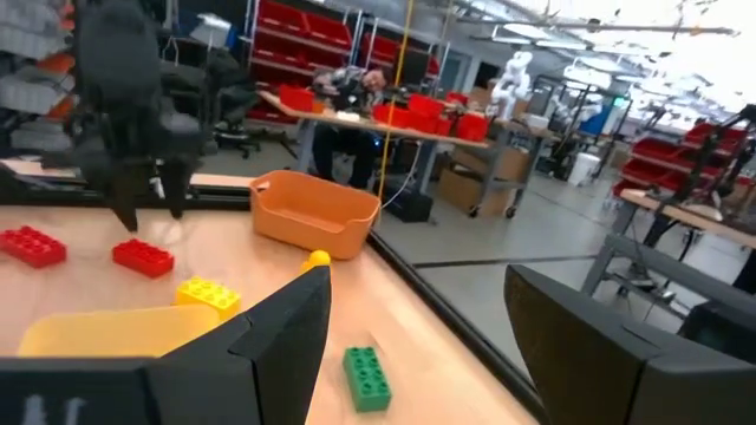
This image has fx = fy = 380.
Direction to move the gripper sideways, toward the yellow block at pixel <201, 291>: left.
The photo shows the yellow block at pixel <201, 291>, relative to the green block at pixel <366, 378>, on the left.
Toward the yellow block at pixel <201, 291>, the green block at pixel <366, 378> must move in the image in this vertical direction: up.
